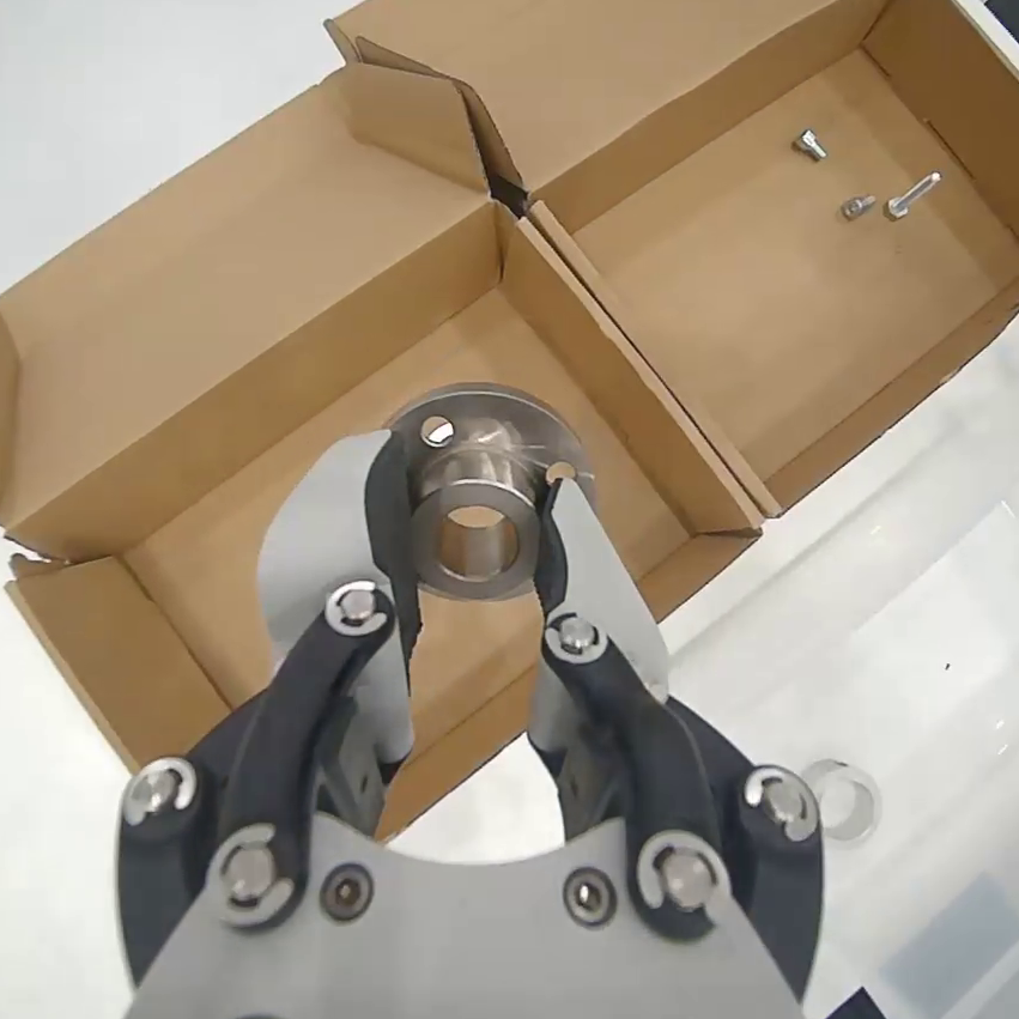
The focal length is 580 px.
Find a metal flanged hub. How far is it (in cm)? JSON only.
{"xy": [484, 453], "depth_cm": 12.4}
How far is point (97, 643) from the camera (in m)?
0.285
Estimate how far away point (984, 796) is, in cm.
34.6
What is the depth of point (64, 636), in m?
0.276
